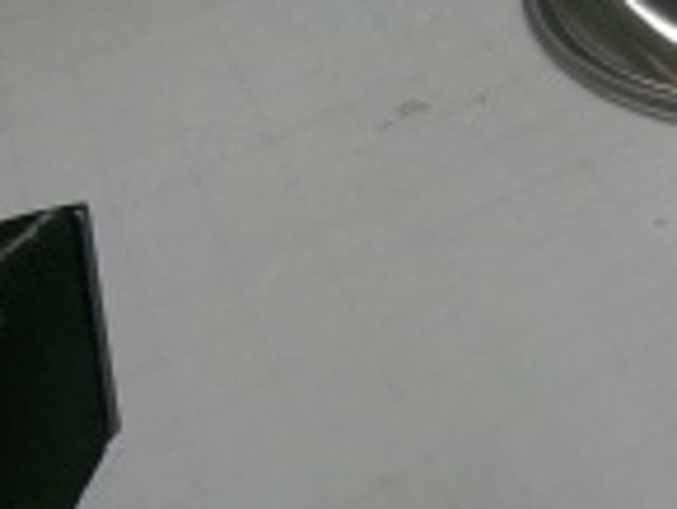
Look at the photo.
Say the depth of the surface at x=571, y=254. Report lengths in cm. ~24.3 centimetres
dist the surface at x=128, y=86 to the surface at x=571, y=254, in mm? ~162 millimetres
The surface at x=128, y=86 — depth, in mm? ~334 millimetres
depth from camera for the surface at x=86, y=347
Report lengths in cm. ~9.4 centimetres
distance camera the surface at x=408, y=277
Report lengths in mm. ~253 millimetres
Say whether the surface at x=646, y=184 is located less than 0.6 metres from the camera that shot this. yes
